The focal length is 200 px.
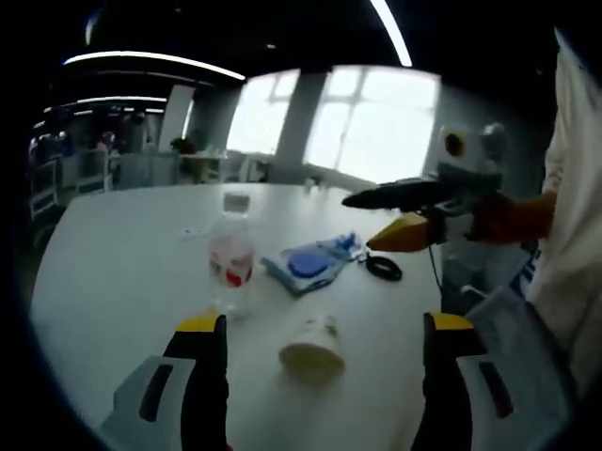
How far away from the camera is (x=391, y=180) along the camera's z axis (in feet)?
7.791

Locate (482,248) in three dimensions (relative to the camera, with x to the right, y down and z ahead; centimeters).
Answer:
(176.3, 18.2, 164.4)

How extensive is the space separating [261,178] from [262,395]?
10.297 feet

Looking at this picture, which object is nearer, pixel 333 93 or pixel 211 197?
pixel 211 197

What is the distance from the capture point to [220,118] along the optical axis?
152.12 inches

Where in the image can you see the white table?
(113, 272)

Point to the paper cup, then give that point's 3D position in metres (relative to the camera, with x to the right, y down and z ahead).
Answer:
(310, 342), at (-0.009, 0.112, 0.180)

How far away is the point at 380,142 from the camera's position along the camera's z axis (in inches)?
92.87

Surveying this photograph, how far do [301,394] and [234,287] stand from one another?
0.156 metres

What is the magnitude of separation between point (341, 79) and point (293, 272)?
3.189 metres

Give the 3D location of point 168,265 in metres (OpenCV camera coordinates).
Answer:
(-0.295, 0.065, 0.303)

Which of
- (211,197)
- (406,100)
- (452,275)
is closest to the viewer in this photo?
(211,197)

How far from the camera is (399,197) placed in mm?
212

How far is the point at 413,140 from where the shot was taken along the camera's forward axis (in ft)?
6.949

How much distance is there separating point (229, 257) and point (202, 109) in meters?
6.207

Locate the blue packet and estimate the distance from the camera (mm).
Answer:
(307, 268), 426 mm

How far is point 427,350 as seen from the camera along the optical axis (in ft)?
0.244

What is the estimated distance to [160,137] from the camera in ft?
11.551

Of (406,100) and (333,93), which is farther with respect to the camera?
(333,93)

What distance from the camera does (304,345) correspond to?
0.589ft
